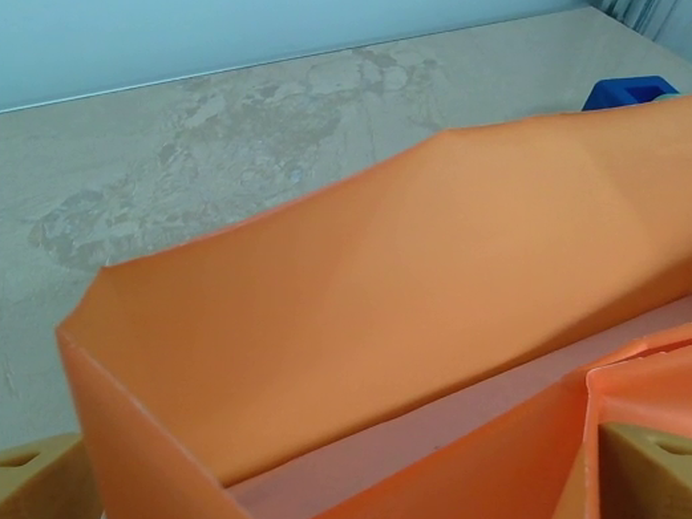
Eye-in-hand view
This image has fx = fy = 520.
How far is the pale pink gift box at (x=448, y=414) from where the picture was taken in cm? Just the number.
12.6
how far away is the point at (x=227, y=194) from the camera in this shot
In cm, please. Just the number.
36.0
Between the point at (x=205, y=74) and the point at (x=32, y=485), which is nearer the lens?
point at (x=32, y=485)
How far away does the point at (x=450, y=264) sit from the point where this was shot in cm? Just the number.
11.7
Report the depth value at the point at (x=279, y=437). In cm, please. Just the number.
11.5
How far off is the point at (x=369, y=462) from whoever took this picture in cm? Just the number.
11.7
